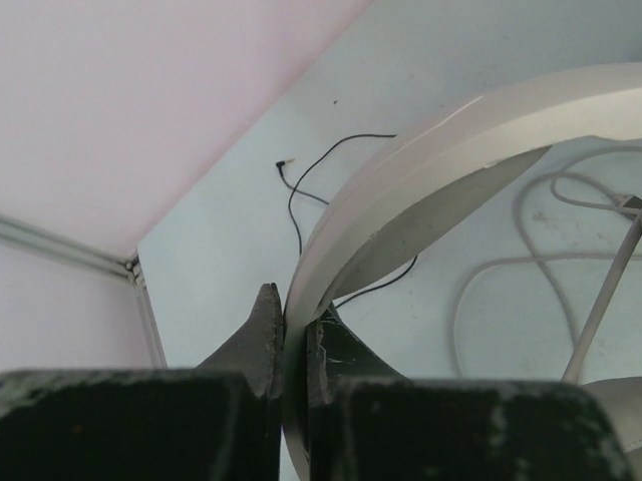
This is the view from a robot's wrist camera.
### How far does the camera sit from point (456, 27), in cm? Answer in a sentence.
Looking through the camera, point (456, 27) is about 55.2 cm away.

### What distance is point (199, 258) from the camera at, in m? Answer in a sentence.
The distance from the camera to point (199, 258) is 0.670 m.

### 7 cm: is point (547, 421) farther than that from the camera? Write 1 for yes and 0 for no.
0

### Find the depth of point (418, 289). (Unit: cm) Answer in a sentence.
Relative to the camera, point (418, 289) sits at a depth of 46.2 cm.

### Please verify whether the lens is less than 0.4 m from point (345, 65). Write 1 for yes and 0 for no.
0

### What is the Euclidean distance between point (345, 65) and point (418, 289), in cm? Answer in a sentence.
The segment joining point (345, 65) and point (418, 289) has a length of 36.4 cm.

